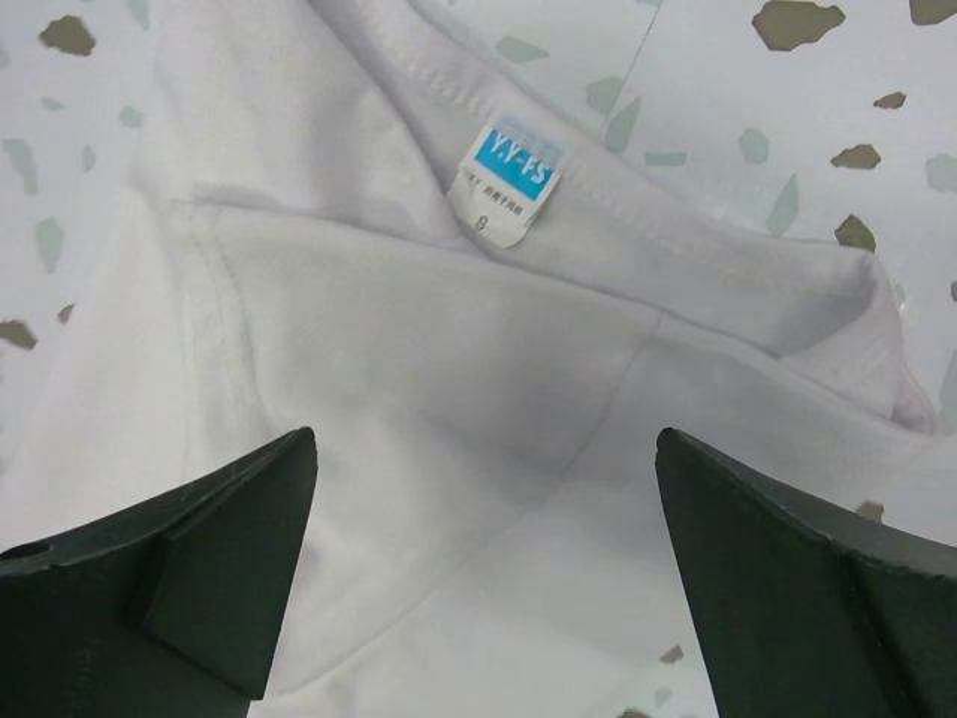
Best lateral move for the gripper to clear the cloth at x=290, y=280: right.
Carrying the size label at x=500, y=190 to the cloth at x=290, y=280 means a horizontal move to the left in the frame.
